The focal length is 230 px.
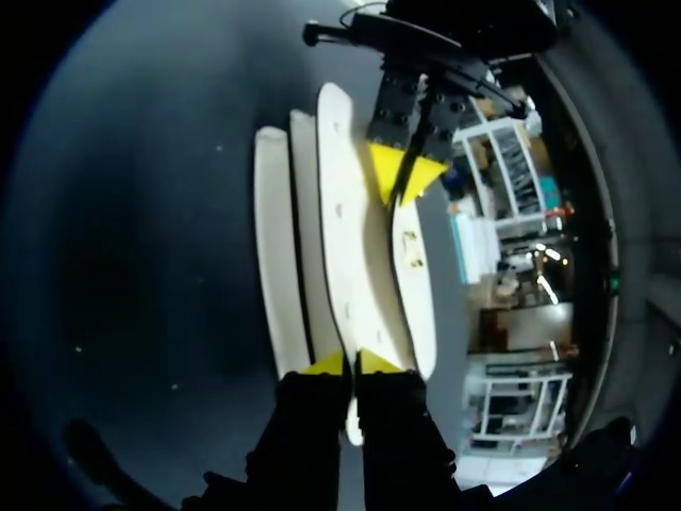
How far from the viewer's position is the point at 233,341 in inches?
4.13

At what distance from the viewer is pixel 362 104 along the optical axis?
0.249 m

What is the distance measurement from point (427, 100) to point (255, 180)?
0.383 feet

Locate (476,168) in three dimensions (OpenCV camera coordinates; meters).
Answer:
(1.454, -1.106, 2.150)

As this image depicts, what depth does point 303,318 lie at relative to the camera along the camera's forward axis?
5.41 inches

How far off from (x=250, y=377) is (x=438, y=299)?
0.309 meters

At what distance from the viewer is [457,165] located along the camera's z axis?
248.5 cm

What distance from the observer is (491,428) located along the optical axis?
2.454m

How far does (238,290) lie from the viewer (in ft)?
0.369

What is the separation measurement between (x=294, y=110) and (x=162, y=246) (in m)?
0.152

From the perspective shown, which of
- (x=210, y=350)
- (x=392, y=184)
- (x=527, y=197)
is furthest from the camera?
(x=527, y=197)

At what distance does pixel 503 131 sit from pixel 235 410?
3030 millimetres

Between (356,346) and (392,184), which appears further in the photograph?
(392,184)

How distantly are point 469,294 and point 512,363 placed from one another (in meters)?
1.771

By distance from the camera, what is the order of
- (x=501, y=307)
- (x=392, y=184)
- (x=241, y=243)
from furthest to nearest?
1. (x=501, y=307)
2. (x=392, y=184)
3. (x=241, y=243)

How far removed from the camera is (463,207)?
224.7 cm

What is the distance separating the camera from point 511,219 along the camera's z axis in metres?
1.975

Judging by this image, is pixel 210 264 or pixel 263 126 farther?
pixel 263 126

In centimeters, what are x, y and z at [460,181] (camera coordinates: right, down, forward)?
(139.9, -105.7, 249.7)

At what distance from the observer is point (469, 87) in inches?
3.45

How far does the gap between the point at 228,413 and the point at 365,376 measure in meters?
0.083

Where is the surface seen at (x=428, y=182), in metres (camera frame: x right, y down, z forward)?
(0.051, -0.054, 0.135)
